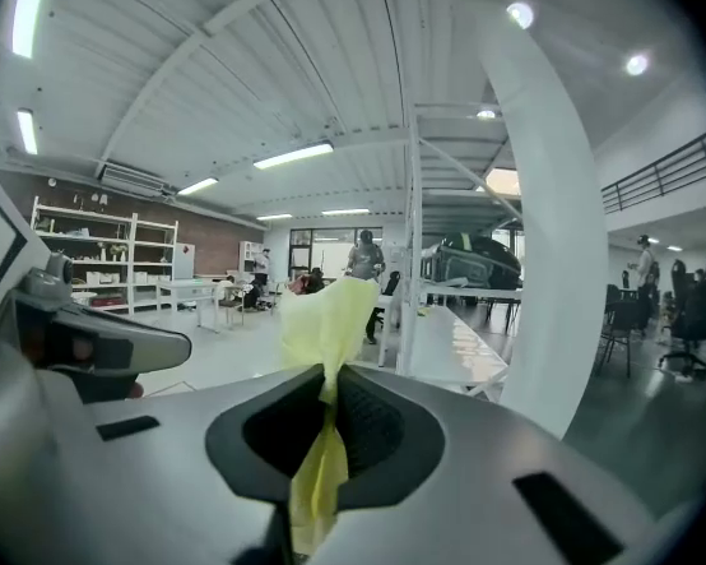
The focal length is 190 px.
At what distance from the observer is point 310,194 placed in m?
4.263

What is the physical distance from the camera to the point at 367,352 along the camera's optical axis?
2417 millimetres

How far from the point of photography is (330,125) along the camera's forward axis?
197.0 centimetres

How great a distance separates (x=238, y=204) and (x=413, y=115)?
5249 mm

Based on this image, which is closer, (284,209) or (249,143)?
(249,143)

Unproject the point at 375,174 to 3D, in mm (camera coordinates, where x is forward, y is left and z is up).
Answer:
(3318, -451, 2036)

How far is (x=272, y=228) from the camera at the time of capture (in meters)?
4.858

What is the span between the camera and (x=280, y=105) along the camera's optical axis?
1554mm

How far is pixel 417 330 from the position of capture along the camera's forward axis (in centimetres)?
150.2

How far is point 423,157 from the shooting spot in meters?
1.141

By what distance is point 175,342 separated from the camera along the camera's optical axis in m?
0.101

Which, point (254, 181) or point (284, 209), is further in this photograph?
point (284, 209)

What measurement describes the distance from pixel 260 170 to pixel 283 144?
3.227 feet

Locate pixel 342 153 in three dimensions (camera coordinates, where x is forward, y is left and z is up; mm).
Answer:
(2662, 138, 2028)

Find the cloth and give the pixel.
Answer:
[328, 322]

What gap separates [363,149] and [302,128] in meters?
0.990

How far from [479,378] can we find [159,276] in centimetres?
516.0

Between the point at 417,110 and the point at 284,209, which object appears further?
the point at 284,209
